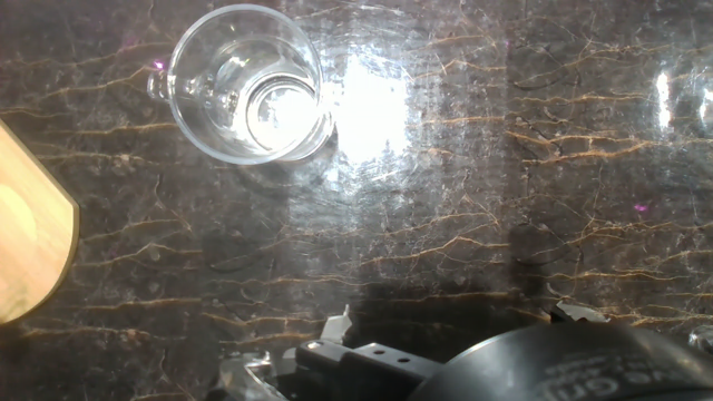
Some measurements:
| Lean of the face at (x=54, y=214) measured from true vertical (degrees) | 88 deg |
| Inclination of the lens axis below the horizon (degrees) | 88 deg |
